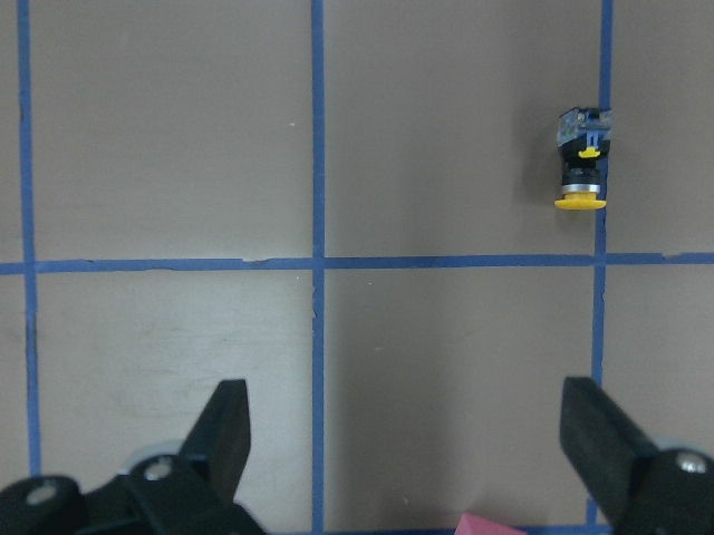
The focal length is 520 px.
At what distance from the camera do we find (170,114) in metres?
0.428

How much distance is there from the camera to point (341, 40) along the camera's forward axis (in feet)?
1.410

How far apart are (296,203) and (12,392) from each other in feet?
0.939

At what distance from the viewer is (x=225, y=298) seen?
1.436 feet

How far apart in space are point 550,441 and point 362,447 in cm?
16.3

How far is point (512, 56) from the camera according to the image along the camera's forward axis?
43.5 cm

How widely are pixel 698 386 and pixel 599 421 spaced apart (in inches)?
16.33

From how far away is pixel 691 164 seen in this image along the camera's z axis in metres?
0.445

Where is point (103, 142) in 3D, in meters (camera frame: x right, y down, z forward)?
(-0.216, -0.102, 0.428)

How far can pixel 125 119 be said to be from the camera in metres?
0.428

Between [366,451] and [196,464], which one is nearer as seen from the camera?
[196,464]

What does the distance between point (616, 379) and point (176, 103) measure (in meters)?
0.439

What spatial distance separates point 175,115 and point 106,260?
0.133 m

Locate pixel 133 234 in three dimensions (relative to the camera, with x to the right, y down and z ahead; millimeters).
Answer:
(-193, -26, 433)

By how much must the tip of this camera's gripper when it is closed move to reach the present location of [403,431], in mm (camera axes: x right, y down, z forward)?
(20, 104, 288)

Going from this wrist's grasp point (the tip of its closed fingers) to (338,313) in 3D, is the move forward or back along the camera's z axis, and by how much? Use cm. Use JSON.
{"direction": "forward", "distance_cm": 28.2}

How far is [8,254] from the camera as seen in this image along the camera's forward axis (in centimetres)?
43.0

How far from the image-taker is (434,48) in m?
0.432

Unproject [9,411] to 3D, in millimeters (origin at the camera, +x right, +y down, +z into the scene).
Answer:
(-300, 123, 436)

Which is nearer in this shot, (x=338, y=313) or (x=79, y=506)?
(x=79, y=506)

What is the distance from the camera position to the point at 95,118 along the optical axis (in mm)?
427

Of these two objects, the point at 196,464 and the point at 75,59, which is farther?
the point at 75,59

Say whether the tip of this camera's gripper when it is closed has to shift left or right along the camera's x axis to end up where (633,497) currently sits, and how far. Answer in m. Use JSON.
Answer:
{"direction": "right", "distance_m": 0.039}

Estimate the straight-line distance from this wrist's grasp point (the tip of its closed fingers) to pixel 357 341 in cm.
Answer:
28.5

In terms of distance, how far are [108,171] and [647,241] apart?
0.457 meters
